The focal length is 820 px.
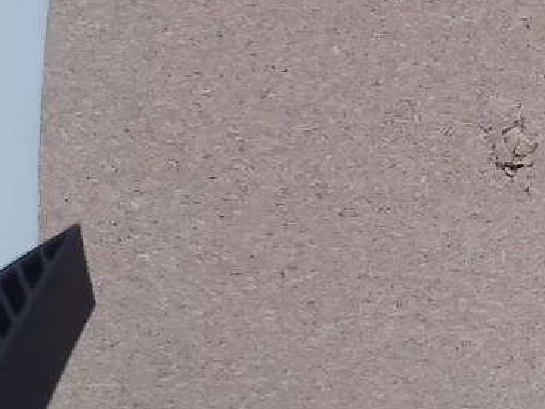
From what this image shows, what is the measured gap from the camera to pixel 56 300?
120 mm

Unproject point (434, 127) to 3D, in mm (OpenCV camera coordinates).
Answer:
(40, -19, 197)

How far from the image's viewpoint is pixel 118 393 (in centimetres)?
20.6

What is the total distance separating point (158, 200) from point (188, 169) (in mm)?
11

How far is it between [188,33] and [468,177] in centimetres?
7.9

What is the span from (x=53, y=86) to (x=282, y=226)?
69mm

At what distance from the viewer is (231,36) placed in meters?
0.197

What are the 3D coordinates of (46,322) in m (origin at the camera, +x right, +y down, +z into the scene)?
(-0.034, 0.018, 0.115)

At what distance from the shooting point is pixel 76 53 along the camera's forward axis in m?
0.200

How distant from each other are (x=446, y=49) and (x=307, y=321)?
0.076 m

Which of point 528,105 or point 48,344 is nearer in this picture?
point 48,344

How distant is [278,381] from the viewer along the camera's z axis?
205 millimetres

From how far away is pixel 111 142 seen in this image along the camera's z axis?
0.659 ft

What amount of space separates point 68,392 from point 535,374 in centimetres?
12.5

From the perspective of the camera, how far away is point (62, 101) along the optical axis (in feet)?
0.659

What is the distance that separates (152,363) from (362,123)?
8.2 cm

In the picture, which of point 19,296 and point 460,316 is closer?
point 19,296

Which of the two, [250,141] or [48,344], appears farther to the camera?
[250,141]

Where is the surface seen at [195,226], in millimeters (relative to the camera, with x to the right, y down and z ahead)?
(-19, 6, 202)

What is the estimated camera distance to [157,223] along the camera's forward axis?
7.96 inches

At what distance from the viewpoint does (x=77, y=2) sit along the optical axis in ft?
0.651
